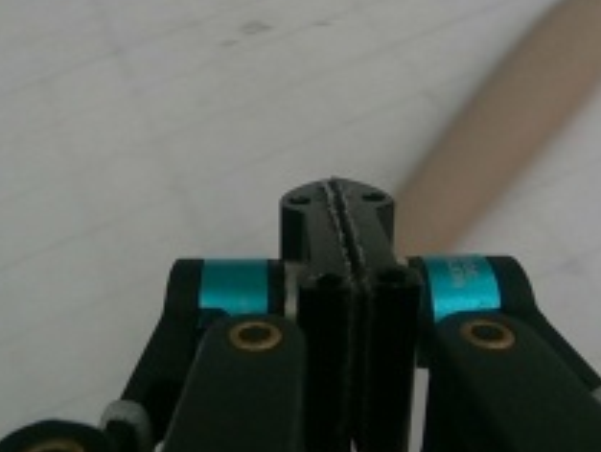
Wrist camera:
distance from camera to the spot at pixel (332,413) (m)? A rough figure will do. Around 0.08 metres.
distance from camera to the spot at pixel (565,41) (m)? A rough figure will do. Around 0.17 metres.
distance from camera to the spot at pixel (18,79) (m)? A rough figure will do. Around 0.18 metres.
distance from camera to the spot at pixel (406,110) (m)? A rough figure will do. Around 0.17 metres.
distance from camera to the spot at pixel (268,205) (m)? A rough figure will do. Around 0.15 metres.
